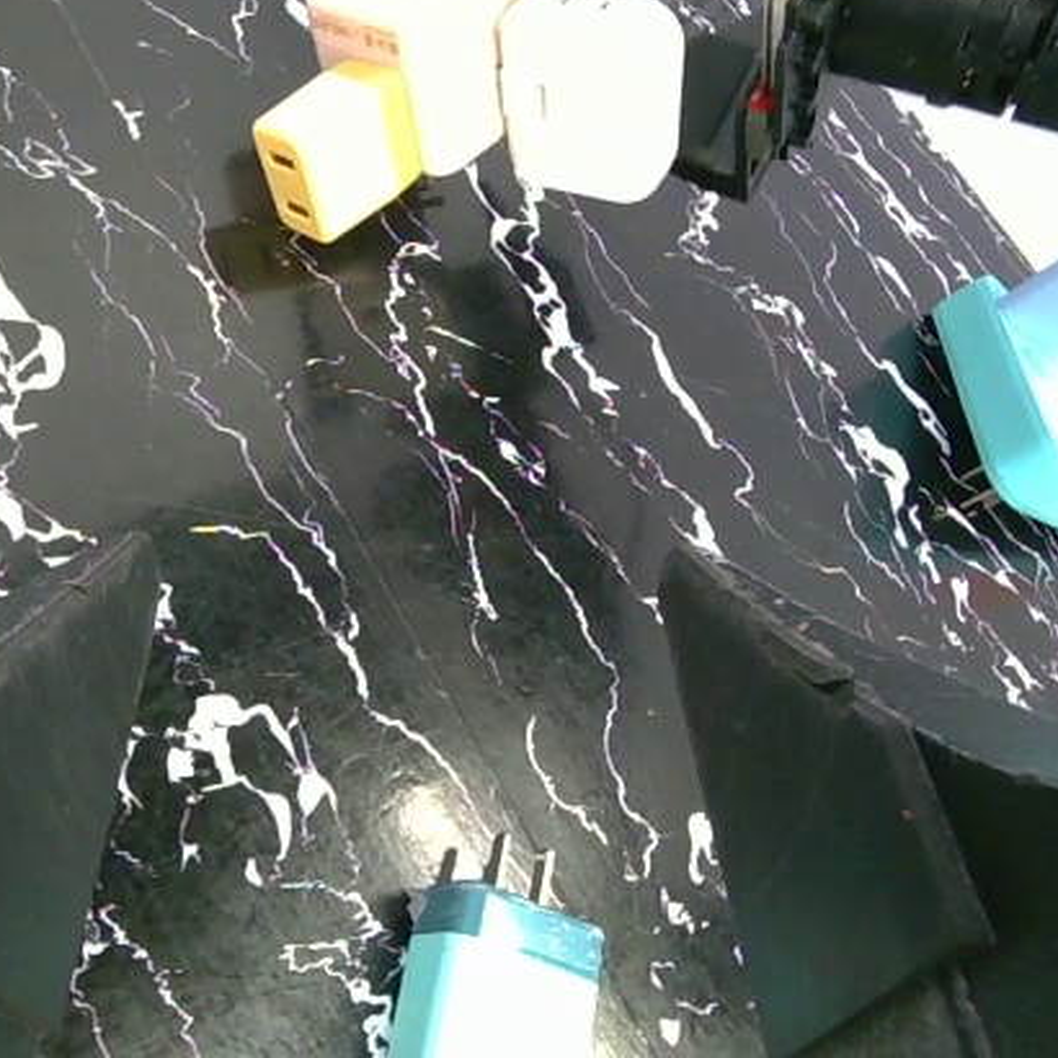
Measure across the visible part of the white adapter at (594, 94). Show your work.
Physical size ≈ 5.7 cm
Opposite edges: (501, 94), (679, 94)
Size in pixels = 679 − 501 = 178 px
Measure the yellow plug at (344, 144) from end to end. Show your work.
Physical size ≈ 5.2 cm
Opposite edges: (272, 193), (410, 101)
Size in pixels = √((410 − 272)² + (193 − 101)²) = 166 px
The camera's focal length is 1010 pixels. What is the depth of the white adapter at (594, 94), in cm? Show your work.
Distance from the camera = focal length × physical size ÷ size in pixels = 1010 × 5.7 ÷ 178 = 32.3 cm
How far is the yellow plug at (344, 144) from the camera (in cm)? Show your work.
Distance from the camera = focal length × physical size ÷ size in pixels = 1010 × 5.2 ÷ 166 = 31.6 cm
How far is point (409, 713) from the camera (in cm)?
27.4
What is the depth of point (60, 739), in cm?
11.1
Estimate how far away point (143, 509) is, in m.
0.27
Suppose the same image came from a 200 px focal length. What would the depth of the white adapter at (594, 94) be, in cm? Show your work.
Distance from the camera = focal length × physical size ÷ size in pixels = 200 × 5.7 ÷ 178 = 6.4 cm
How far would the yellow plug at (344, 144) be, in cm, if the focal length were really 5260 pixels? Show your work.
Distance from the camera = focal length × physical size ÷ size in pixels = 5260 × 5.2 ÷ 166 = 164.8 cm
